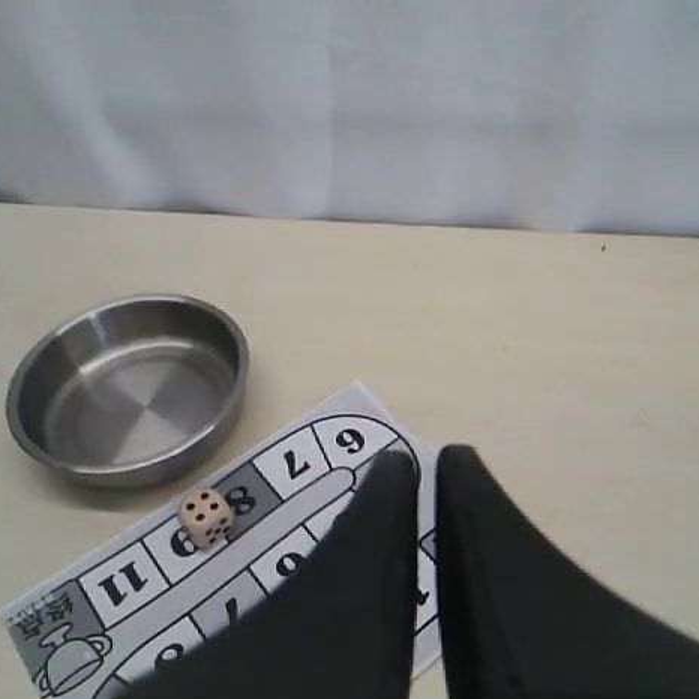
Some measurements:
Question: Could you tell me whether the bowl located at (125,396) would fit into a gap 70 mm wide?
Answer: no

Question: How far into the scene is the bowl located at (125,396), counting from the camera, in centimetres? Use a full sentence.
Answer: The estimated depth of the bowl located at (125,396) from the camera is 61.3 cm.

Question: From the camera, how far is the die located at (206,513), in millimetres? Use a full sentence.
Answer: The distance between the lens and the die located at (206,513) is 505 mm.

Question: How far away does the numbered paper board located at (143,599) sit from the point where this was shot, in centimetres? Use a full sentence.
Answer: Seen from the camera, the numbered paper board located at (143,599) lies at a depth of 49.6 cm.

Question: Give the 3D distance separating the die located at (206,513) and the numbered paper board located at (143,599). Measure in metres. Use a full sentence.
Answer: From the die located at (206,513) to the numbered paper board located at (143,599) it is 0.067 m.

